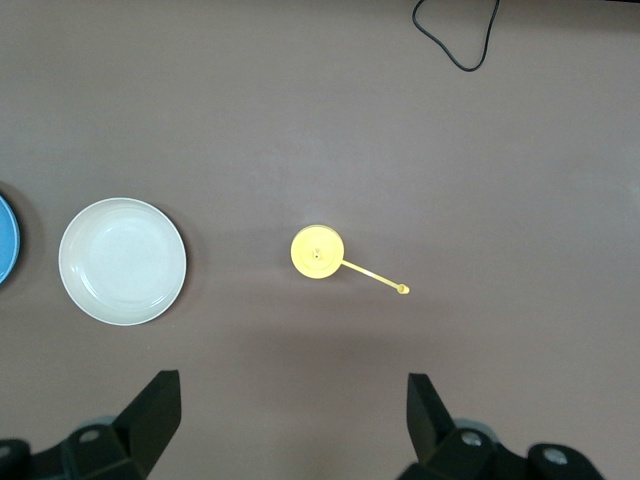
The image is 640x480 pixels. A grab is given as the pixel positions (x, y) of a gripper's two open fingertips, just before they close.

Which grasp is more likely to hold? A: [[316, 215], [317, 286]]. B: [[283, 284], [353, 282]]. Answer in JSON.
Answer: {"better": "A", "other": "slips"}

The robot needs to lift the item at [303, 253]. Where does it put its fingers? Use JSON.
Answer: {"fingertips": [[284, 243], [350, 258]]}

